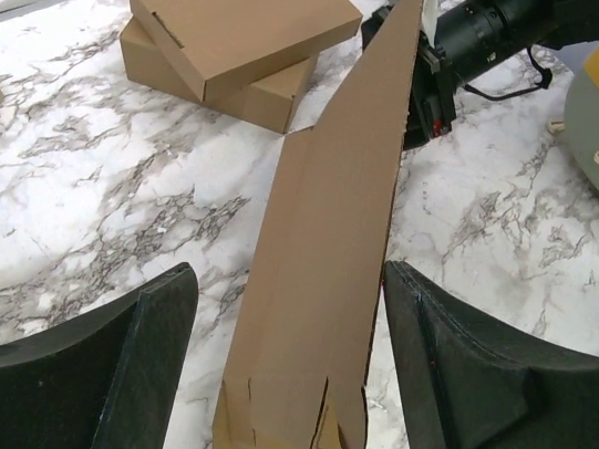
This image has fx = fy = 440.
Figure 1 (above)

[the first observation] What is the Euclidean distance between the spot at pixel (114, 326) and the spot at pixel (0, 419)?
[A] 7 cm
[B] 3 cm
B
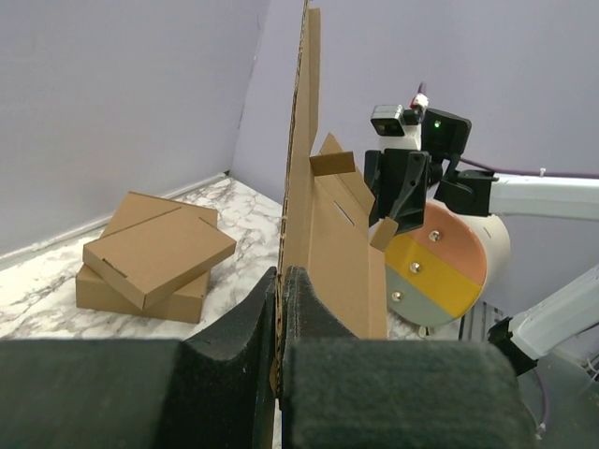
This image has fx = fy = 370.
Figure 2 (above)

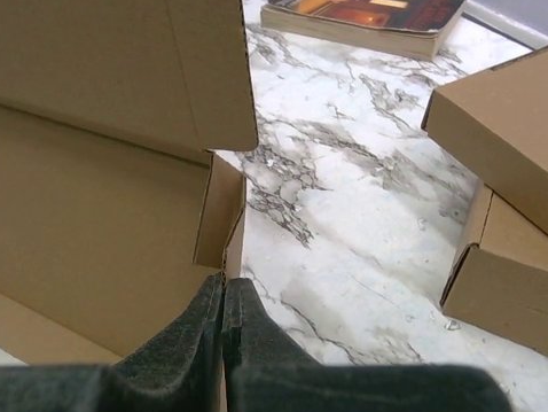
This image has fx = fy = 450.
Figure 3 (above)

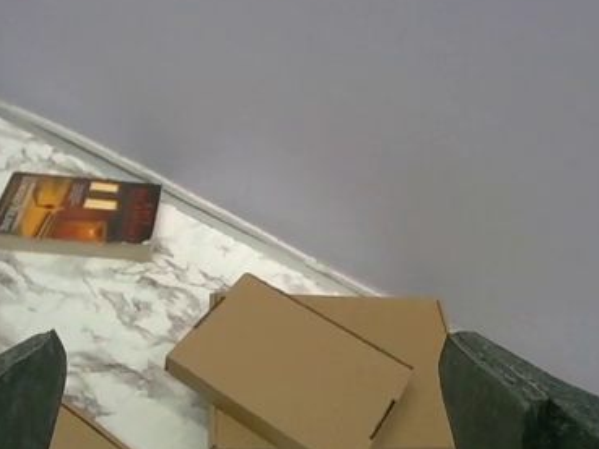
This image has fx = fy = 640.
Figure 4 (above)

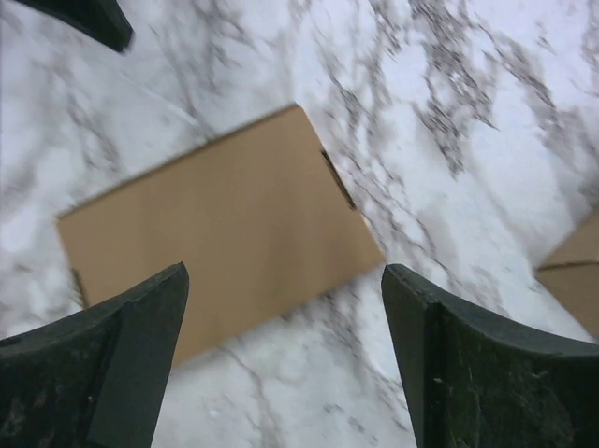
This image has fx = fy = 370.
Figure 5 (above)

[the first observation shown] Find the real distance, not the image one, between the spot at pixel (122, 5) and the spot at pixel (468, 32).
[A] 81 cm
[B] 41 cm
B
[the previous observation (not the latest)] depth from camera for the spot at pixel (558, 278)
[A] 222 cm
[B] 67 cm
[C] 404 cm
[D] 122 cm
B
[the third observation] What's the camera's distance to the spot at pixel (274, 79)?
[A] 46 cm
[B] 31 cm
A
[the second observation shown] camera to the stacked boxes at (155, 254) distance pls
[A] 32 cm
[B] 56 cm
B
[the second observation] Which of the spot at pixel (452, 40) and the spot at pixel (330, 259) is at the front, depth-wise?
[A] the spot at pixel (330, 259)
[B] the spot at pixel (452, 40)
A
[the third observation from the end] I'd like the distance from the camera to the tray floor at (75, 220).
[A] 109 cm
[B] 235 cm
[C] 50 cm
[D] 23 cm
D
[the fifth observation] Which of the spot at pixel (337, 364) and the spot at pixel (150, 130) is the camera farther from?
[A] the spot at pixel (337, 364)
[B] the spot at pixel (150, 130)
B
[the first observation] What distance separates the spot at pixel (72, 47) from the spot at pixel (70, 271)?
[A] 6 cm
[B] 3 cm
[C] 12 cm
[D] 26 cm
D
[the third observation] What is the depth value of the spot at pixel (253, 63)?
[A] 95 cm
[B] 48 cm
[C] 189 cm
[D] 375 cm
B
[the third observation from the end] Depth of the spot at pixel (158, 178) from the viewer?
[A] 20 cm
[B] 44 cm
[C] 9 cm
A
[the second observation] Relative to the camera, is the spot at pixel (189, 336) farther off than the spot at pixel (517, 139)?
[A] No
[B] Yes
A
